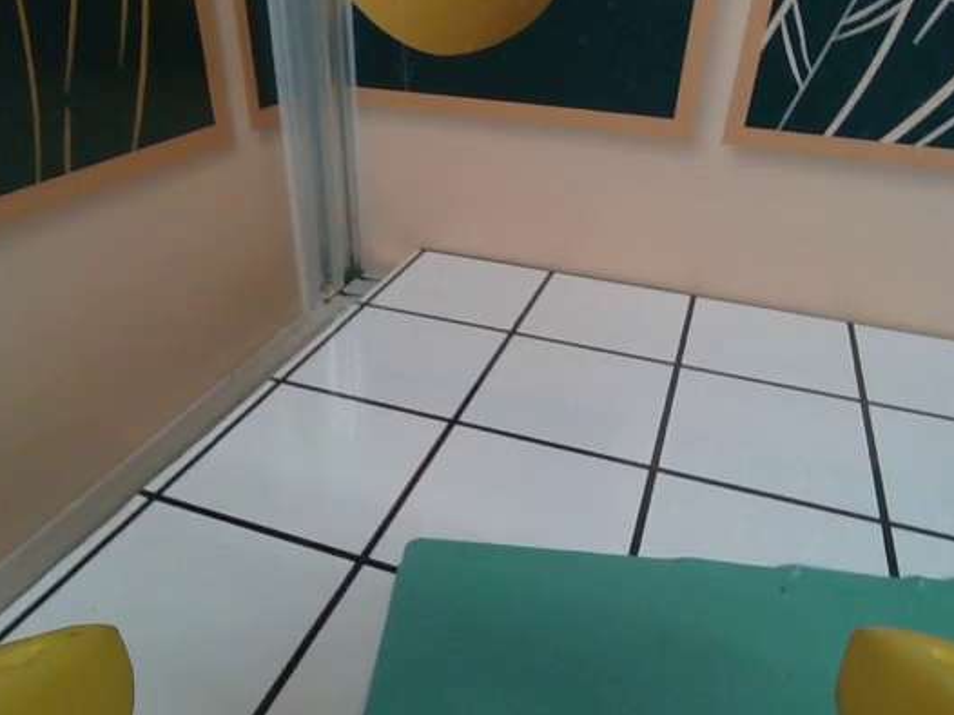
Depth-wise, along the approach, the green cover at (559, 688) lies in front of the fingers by 4.0 inches.
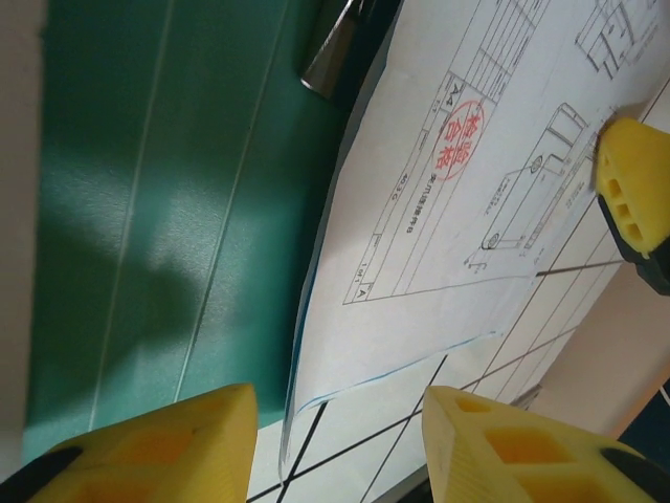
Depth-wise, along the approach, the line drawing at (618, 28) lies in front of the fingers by 4.3 inches.
